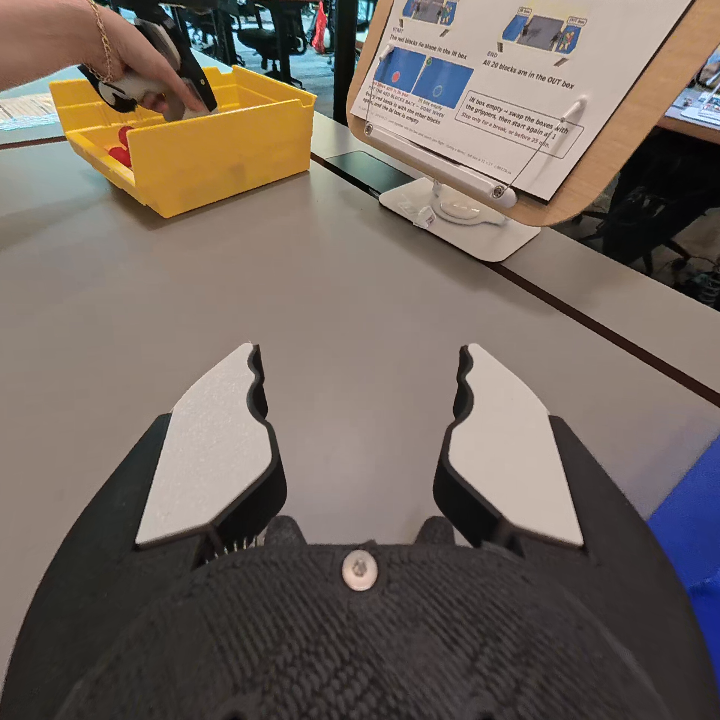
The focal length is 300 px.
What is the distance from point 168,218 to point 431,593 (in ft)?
1.660

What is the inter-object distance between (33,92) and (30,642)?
106.2 centimetres

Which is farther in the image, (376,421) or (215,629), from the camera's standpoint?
(376,421)

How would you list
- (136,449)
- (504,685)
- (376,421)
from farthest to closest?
(376,421)
(136,449)
(504,685)

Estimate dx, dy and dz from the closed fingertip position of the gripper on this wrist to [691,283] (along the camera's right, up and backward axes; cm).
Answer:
(176.2, 39.8, -146.2)

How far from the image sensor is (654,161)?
1.110 metres

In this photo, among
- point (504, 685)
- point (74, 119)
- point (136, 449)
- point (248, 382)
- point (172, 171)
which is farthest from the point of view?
point (74, 119)

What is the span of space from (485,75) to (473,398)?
0.383 metres

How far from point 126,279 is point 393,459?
1.120ft

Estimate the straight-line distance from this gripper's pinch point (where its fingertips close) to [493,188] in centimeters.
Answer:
27.0

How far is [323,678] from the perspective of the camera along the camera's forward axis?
39 mm

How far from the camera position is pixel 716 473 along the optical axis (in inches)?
8.17

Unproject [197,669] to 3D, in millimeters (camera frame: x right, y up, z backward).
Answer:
(-21, -41, -40)

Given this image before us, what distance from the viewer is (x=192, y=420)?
0.276 ft

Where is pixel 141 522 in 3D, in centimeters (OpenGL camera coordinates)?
(-4.4, -3.2, -6.0)

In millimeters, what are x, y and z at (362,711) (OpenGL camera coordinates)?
(0, -43, -37)

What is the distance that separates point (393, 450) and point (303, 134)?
50.4 centimetres

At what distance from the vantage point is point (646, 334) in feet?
1.148

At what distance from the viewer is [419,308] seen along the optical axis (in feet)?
1.135

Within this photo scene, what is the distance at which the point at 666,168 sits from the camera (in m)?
1.085

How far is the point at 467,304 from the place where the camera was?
35.7 centimetres

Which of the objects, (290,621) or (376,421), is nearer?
(290,621)

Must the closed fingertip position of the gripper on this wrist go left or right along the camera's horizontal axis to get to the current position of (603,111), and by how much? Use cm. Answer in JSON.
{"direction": "right", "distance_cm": 21.1}

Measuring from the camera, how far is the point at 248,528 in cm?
6.9

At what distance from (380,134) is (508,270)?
23.6 centimetres

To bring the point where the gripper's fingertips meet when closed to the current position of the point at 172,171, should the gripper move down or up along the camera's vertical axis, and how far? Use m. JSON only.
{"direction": "up", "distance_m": 0.225}

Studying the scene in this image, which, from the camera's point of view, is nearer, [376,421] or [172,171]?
[376,421]
